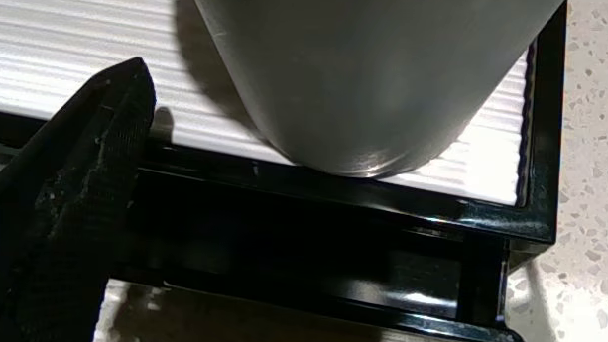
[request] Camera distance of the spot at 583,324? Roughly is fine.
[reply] Around 20 cm.
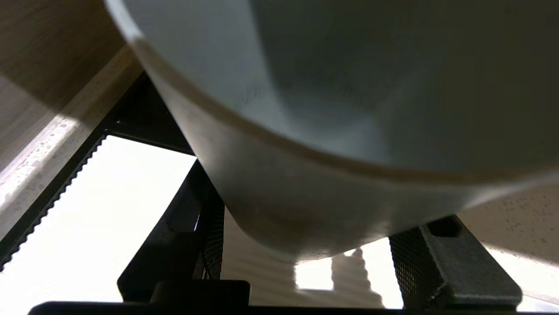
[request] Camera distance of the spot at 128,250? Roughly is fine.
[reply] Around 15 cm.
